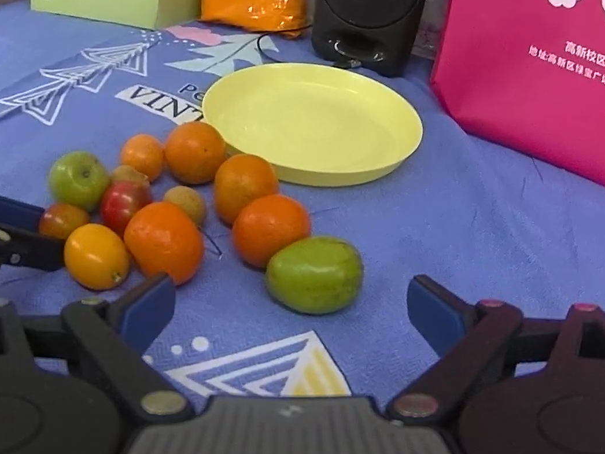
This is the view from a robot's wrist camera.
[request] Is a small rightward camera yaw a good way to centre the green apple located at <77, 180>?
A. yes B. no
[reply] B
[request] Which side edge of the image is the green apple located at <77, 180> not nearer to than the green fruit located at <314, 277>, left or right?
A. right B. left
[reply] A
